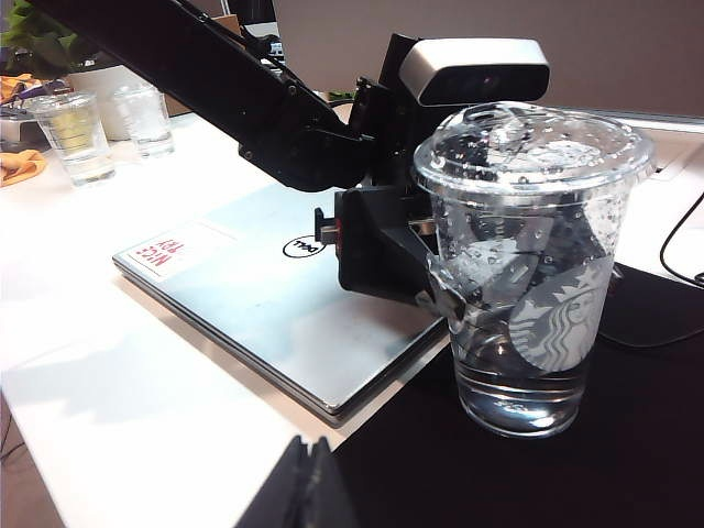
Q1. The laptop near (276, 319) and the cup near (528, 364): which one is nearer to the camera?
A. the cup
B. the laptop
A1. A.

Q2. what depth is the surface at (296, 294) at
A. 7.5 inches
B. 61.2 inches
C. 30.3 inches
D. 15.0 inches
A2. D.

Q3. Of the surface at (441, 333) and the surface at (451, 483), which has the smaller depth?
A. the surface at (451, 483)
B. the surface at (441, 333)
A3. A.

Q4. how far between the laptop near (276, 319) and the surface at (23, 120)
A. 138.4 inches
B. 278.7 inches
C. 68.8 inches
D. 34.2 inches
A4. D.

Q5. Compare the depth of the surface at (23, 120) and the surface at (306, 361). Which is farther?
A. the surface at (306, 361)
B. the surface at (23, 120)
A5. B.

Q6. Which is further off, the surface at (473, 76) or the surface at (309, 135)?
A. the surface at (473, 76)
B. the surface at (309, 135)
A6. B.

